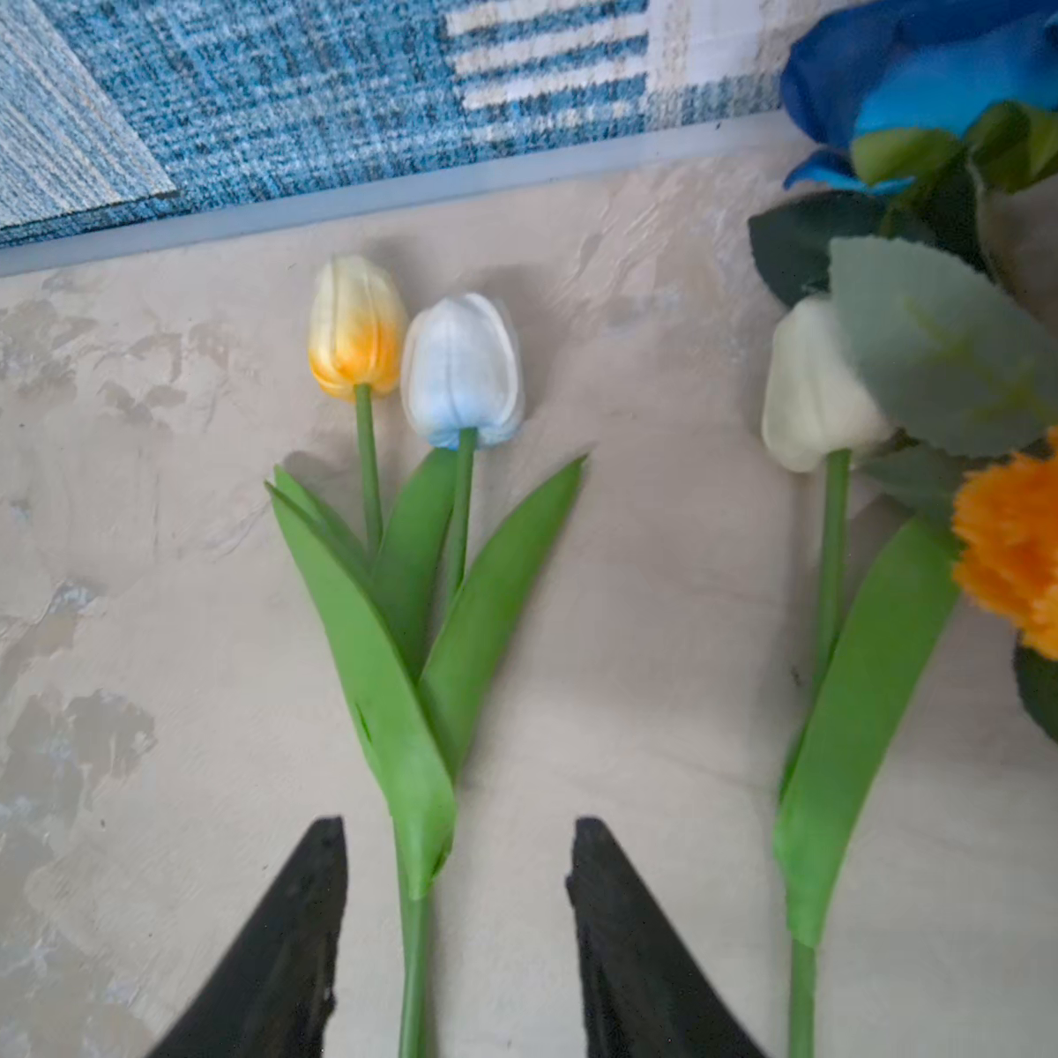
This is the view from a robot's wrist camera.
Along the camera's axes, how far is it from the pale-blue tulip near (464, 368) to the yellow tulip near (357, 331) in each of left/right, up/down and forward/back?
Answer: 32 millimeters to the left; 15 millimeters up; 18 millimeters forward.
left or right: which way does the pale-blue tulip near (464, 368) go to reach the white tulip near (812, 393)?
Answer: Right.
